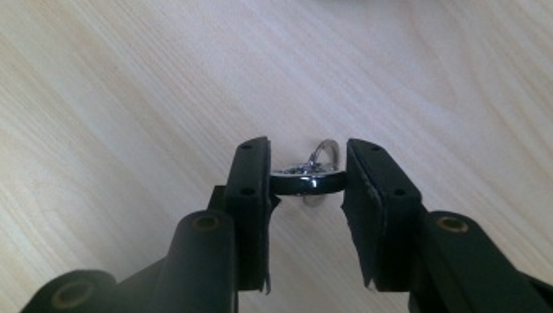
the point at (279, 134) z distance from camera (m)	0.164
3D distance between the point at (416, 0) and the point at (24, 204) (m)	0.207
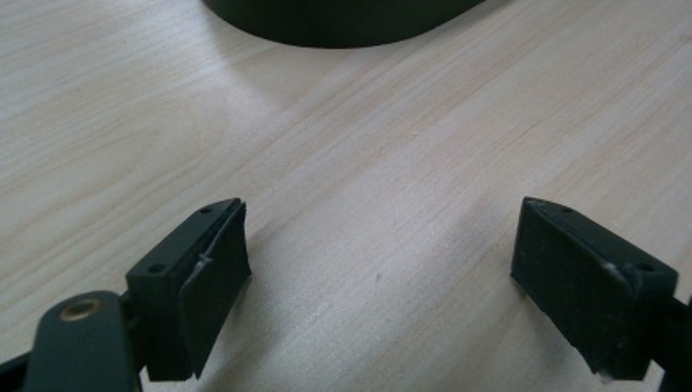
the point at (198, 227) z distance from camera (m)	0.076
3D distance between the point at (421, 133) and the point at (554, 167) (m)	0.049
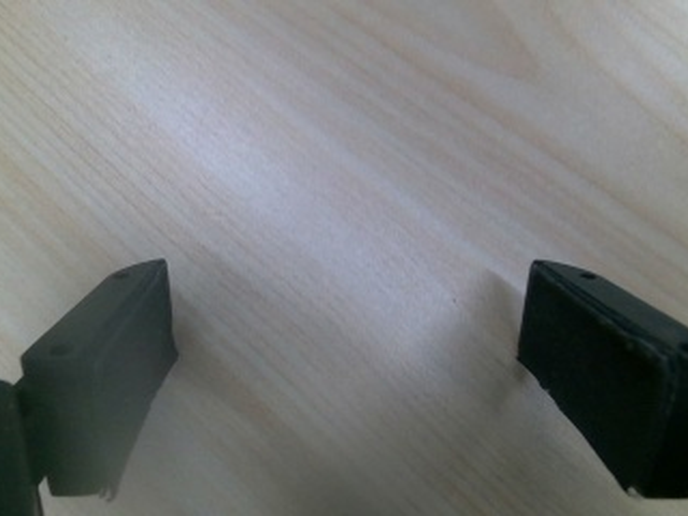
the point at (517, 91) z distance from camera (m)	0.121
3D distance between the point at (11, 308) and the point at (583, 246) (m)	0.133
